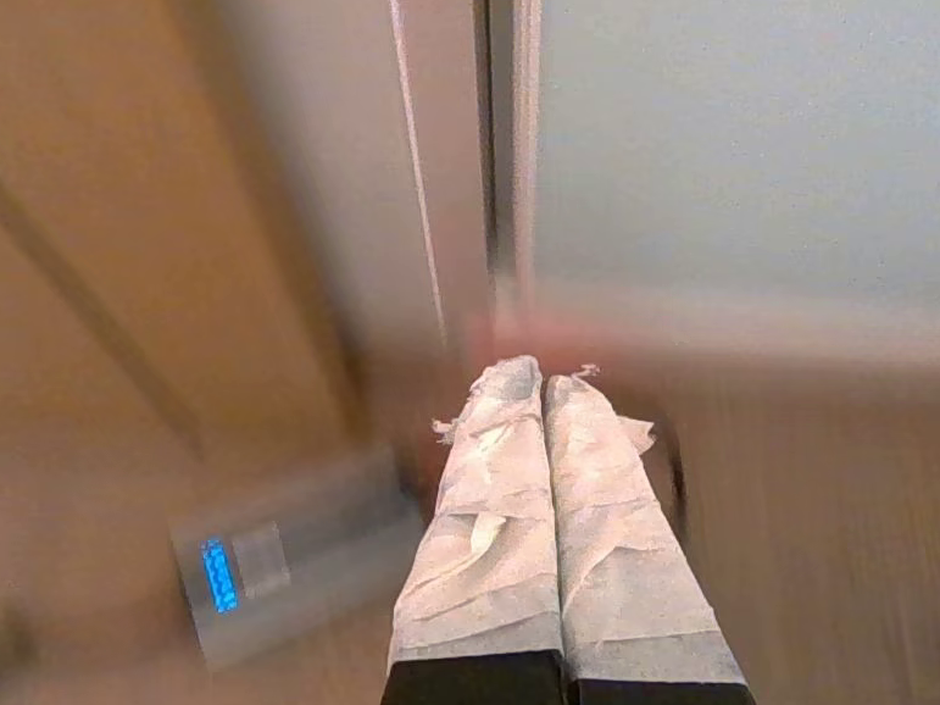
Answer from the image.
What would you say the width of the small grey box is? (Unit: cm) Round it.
21
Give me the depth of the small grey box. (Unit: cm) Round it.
68
